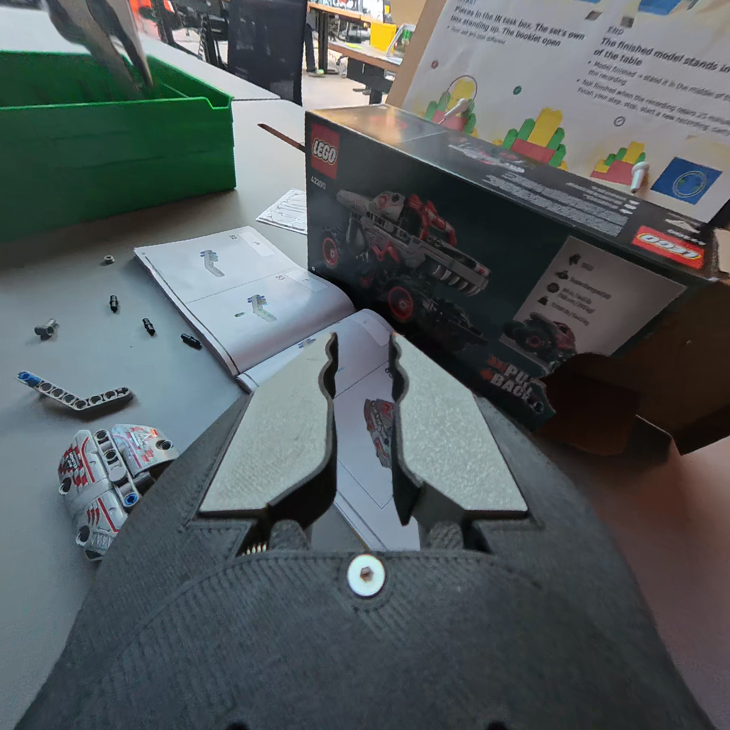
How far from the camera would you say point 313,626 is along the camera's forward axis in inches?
1.74

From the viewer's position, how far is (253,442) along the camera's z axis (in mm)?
79

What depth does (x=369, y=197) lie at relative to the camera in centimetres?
22.4

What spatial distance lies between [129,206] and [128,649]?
0.45m

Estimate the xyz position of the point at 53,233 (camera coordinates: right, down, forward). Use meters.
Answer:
(-0.323, -0.136, 0.317)

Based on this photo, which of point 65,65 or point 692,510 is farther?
point 65,65

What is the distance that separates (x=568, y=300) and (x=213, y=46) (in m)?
4.05

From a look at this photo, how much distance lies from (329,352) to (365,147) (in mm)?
166

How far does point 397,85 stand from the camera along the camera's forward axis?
31.6cm

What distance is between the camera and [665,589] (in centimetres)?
18.2

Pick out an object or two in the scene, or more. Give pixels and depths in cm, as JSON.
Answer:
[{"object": "bin", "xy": [118, 138], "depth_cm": 30.8}, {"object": "grey angled beam", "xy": [75, 397], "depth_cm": 20.0}, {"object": "open booklet", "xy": [245, 292], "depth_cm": 28.7}, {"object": "instruction sheet", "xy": [573, 79], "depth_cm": 24.7}, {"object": "stickered grey sub-assembly", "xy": [102, 474], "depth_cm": 16.9}]

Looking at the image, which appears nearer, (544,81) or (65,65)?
(544,81)

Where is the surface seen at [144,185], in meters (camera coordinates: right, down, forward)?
(-0.253, -0.205, 0.350)

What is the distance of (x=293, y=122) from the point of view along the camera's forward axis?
655 millimetres

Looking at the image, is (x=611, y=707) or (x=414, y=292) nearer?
(x=611, y=707)

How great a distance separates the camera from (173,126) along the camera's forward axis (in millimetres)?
332

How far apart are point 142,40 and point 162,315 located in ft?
4.54

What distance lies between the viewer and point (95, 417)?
0.20 metres
